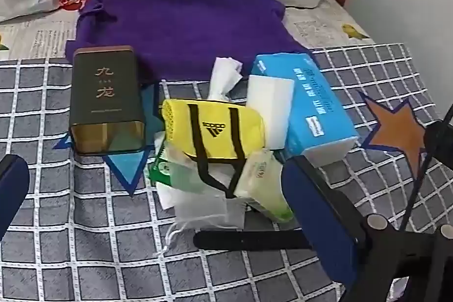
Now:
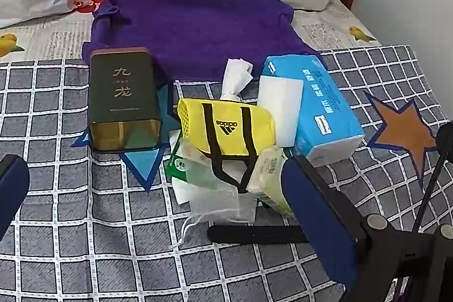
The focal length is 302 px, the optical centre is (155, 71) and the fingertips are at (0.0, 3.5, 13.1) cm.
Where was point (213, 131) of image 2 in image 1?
[199, 133]
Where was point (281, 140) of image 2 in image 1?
[271, 143]
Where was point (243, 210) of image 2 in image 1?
[231, 215]
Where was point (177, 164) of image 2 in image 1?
[161, 168]
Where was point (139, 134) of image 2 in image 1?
[123, 136]
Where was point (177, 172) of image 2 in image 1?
[161, 176]
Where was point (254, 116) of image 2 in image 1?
[242, 117]
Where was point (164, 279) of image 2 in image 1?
[149, 286]
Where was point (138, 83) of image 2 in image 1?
[122, 83]
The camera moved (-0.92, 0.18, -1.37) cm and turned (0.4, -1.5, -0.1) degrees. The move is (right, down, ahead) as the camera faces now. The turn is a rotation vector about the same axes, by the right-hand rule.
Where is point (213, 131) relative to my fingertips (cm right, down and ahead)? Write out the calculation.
Match in image 1: (199, 133)
Lens distortion: small
Without the rotation = (199, 133) rotated by (-0.4, 1.5, 0.1) degrees = (207, 136)
Shift in x = 207 - 213 = -6 px, too small to triangulate
Depth: about 30.5 cm
Right of the camera: about 6.0 cm
Down from the camera: about 6.2 cm
From the fingertips = (right, down, depth) - fingertips = (6.0, 6.2, 30.5) - (0.0, 3.5, 13.1) = (6.0, 2.7, 17.4) cm
Between the fingers? no
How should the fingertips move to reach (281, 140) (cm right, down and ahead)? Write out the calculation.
Match in image 1: (271, 143)
Lens distortion: too large to triangulate
Depth: about 31.9 cm
Right of the camera: about 14.4 cm
Down from the camera: about 8.0 cm
From the fingertips = (right, down, depth) - fingertips = (14.4, 8.0, 31.9) - (0.0, 3.5, 13.1) = (14.4, 4.5, 18.8) cm
Between the fingers? no
